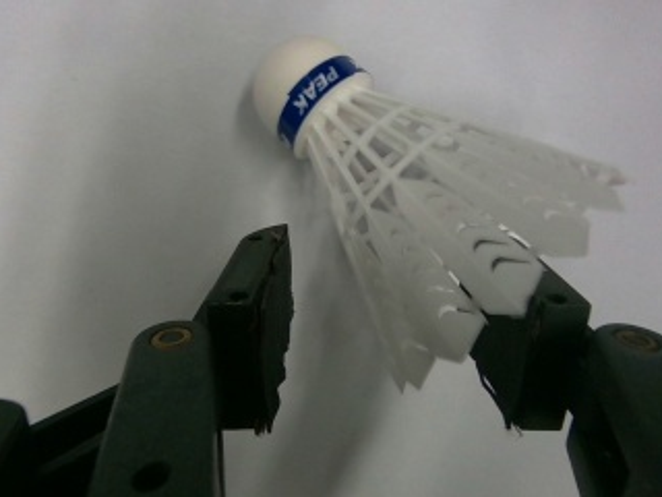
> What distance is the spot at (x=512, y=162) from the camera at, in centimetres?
7.6
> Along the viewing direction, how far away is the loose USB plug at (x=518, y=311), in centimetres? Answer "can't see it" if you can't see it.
can't see it
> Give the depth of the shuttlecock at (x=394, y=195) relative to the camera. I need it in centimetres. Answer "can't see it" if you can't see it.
7.7
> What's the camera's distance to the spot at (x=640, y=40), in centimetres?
12.5
